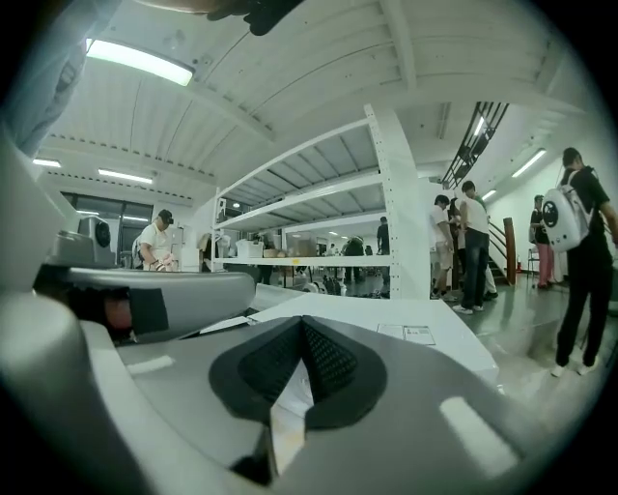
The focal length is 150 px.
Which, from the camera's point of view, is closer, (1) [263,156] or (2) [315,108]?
(2) [315,108]

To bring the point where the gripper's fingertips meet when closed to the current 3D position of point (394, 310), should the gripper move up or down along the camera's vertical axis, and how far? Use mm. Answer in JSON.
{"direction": "down", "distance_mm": 101}

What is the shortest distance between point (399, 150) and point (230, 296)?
4.684 ft

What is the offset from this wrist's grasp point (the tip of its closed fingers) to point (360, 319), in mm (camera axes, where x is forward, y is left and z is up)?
(166, -117, -101)

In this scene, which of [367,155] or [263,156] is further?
[263,156]

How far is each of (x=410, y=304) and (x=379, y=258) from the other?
34.5 cm

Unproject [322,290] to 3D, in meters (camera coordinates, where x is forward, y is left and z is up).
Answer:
(1.613, -0.166, -0.521)

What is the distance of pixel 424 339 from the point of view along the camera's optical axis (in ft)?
0.524

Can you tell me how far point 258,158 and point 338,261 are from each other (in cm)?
235.7

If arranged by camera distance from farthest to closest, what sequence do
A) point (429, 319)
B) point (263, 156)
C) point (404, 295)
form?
point (263, 156) → point (404, 295) → point (429, 319)

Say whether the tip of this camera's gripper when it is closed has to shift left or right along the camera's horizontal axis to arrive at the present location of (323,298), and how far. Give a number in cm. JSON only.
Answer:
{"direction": "right", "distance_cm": 5.7}

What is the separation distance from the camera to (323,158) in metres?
1.099

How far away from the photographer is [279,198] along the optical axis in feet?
6.358

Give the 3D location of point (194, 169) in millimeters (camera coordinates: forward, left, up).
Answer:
(2400, 2355, 1569)

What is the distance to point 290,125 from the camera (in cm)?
170.7

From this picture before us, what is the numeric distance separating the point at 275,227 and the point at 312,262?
1.131 m

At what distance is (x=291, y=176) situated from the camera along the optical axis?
1.382 meters

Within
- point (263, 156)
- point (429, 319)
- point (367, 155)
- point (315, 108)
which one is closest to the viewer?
point (429, 319)

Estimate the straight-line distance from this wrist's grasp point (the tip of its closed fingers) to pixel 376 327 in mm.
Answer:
206

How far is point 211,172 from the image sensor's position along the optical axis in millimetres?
2625

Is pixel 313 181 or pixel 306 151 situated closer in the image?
pixel 306 151

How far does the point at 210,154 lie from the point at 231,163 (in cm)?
46.3

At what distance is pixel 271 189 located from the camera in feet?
5.356

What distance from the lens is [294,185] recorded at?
157.3cm

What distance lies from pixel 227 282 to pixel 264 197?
198.3 cm

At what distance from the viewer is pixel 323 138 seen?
85.8cm

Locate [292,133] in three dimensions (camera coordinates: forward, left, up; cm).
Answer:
(172.6, 21.1, 153.0)
